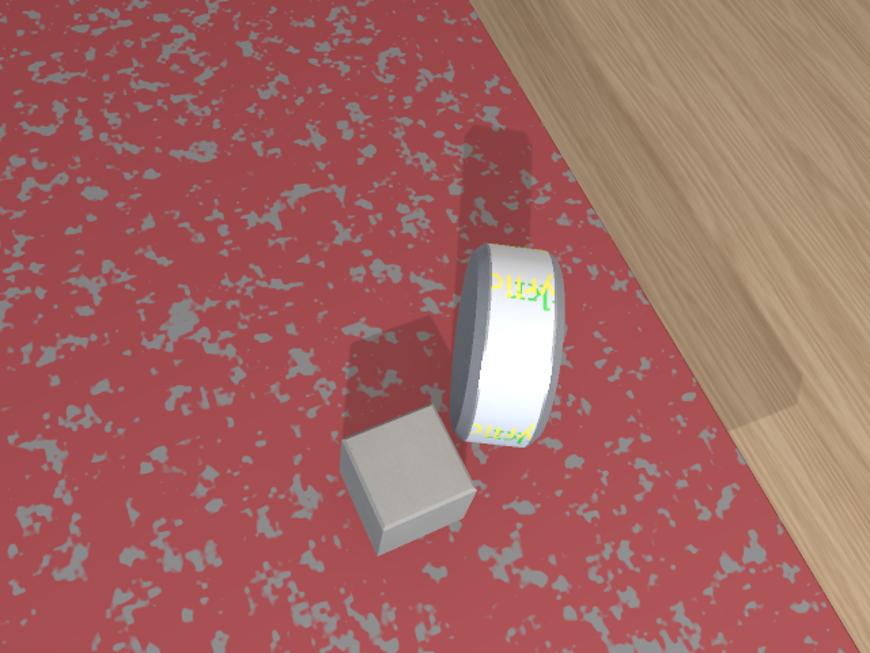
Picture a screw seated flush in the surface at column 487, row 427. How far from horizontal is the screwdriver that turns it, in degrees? Approx. 8 degrees
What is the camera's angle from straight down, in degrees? Approx. 30 degrees
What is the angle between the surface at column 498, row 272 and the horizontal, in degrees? Approx. 13 degrees
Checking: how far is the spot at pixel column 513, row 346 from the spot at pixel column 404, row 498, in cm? Approx. 7.3 centimeters
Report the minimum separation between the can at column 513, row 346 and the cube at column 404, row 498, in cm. Approx. 0.5 centimeters
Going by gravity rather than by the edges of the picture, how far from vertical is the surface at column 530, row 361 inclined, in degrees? Approx. 55 degrees
